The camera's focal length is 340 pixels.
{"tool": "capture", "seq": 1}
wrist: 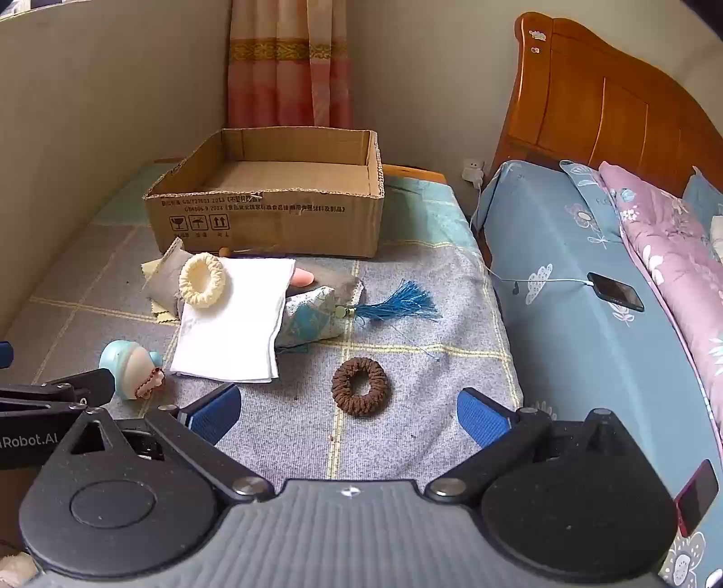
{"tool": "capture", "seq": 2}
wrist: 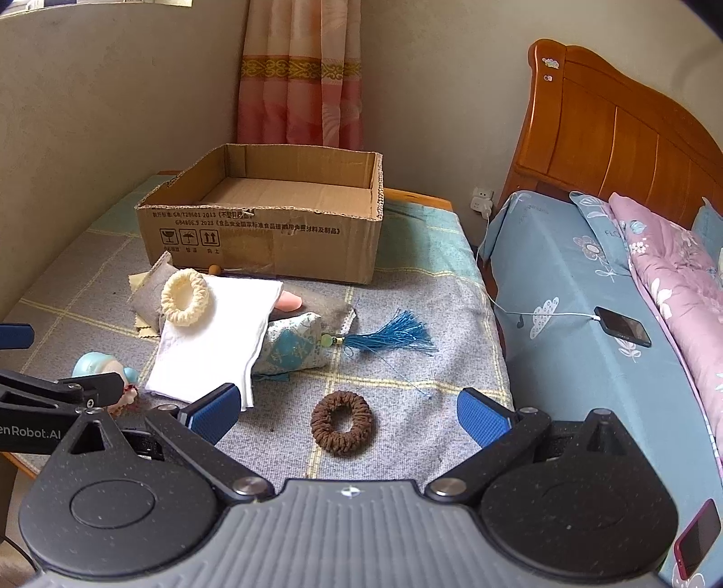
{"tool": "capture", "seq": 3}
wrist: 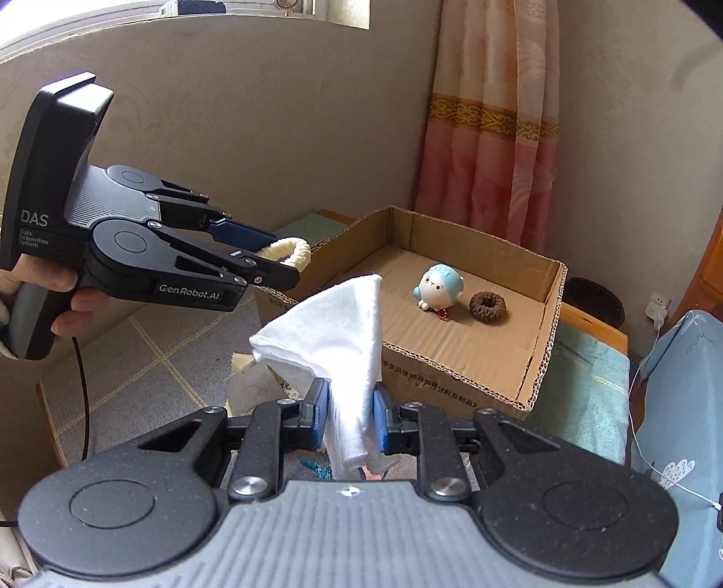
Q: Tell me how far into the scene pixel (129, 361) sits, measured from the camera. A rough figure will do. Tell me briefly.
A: Close to 12 inches.
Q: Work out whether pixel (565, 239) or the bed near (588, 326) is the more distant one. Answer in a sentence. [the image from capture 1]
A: Pixel (565, 239) is more distant.
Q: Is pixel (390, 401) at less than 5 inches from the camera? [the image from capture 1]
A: No
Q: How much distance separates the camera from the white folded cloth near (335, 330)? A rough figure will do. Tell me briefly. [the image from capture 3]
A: Estimated at 6 inches.
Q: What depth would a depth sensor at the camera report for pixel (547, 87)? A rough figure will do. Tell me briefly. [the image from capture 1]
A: Around 32 inches.
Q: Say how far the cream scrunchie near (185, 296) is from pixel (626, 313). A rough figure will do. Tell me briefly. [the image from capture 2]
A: About 32 inches apart.
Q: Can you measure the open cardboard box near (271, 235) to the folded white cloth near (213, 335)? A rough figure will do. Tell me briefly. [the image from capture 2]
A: approx 4 inches
